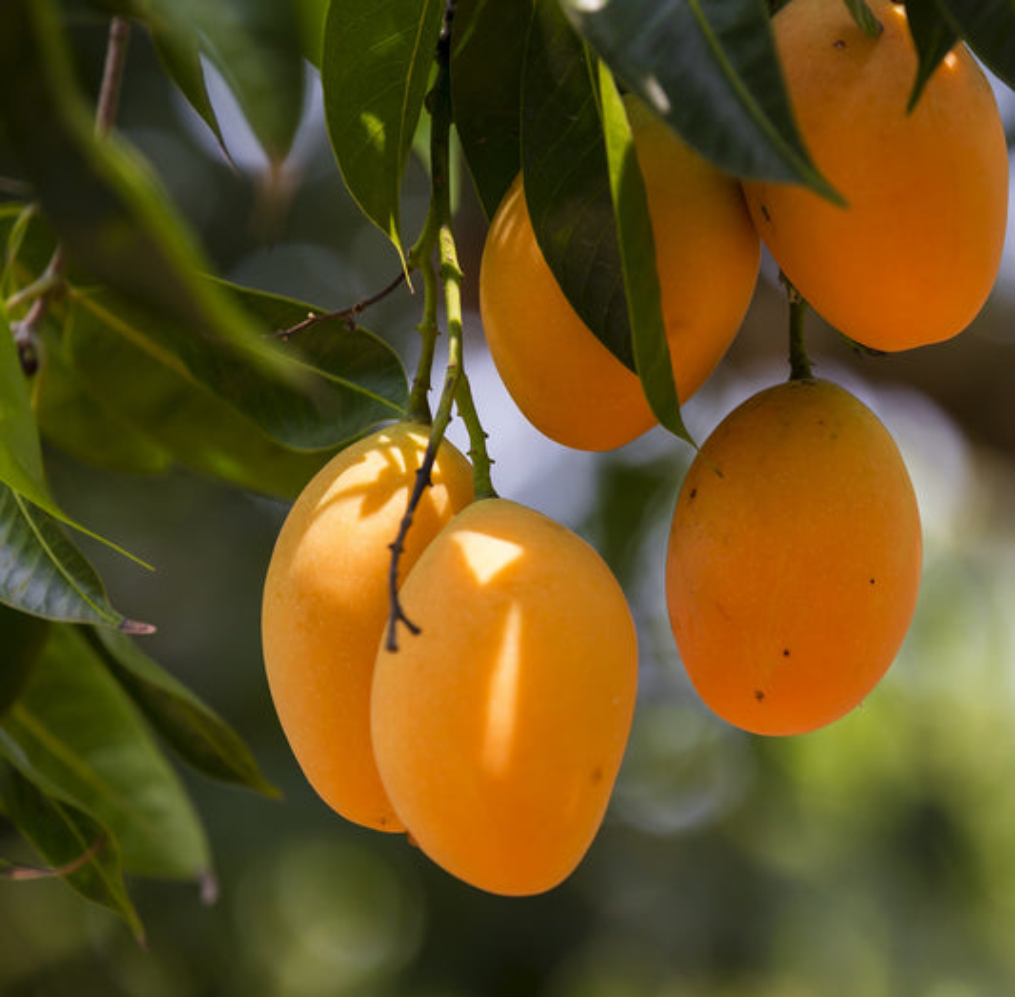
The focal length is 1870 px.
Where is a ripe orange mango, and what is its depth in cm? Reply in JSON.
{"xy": [349, 606], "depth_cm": 30.6}
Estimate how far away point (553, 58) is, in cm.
30.8
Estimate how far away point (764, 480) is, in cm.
33.1
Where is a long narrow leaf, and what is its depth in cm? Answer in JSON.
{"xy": [638, 261], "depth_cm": 28.4}
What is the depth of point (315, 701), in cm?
30.9
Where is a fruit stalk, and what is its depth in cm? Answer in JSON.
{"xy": [431, 332], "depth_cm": 34.2}
